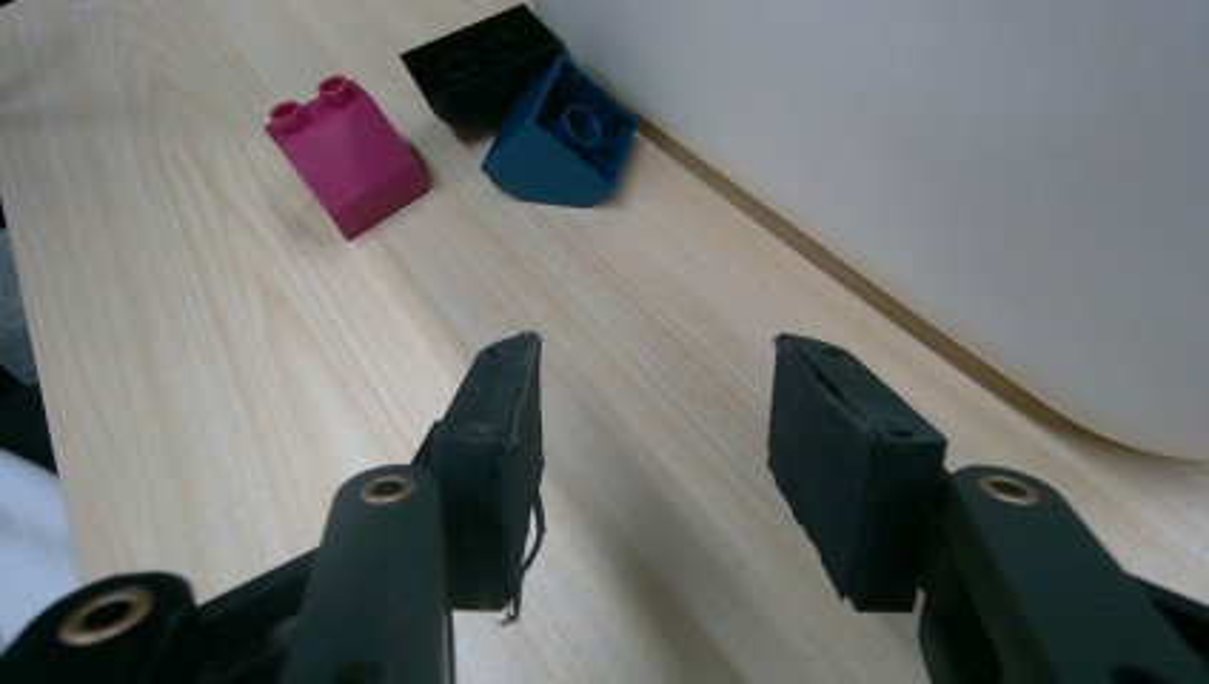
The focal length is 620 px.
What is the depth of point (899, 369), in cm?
14.8
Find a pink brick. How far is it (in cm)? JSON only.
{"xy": [346, 152], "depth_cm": 18.7}
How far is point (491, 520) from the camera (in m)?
0.07
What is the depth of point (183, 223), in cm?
21.3
